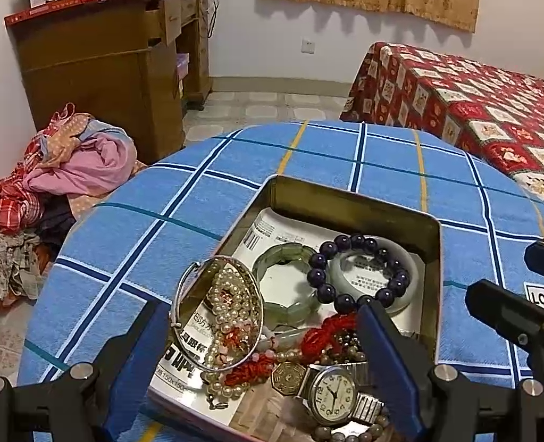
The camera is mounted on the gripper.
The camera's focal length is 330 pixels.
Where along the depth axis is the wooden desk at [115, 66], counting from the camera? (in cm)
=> 95.1 centimetres.
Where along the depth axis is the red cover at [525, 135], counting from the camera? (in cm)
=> 52.2 centimetres.
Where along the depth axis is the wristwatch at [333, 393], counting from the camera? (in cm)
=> 16.1 centimetres.
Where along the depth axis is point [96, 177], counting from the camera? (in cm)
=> 96.2 centimetres.
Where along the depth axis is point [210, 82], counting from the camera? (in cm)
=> 209.3 centimetres.
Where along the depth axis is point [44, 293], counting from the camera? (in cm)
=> 20.9 centimetres.
